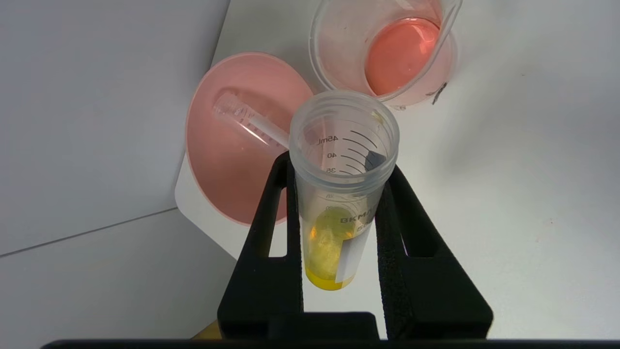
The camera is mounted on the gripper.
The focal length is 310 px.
Which is at less depth: the spot at (92,288) or the spot at (544,192)?
the spot at (544,192)
Tell me if the spot at (176,325) is nearer to the camera than 300mm. (Y/N)
N
Compute the depth of the spot at (342,137) in camera coordinates. A rough figure will do.
approx. 122mm
What's the z-distance of the spot at (54,283) from the camera? A rough figure will do.
approx. 346mm
What's the as-the-crow-flies distance from the spot at (342,137) to the spot at (239,246)? A rough figure will do.
approx. 311mm
What's the camera depth reading for the spot at (46,19)? A rough figure will do.
approx. 227mm
How far are the spot at (46,19) and the spot at (54,283) from each other? A rough figure will do.
approx. 280mm
Tell me the distance from the viewpoint to the spot at (239,246). A rough figure will do.
approx. 397mm
